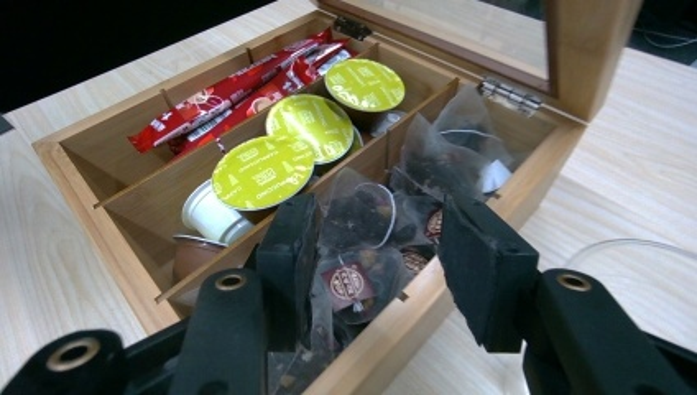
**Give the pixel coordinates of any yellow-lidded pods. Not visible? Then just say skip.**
<318, 135>

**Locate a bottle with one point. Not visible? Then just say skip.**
skip

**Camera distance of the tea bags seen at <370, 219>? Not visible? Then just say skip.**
18.1 cm

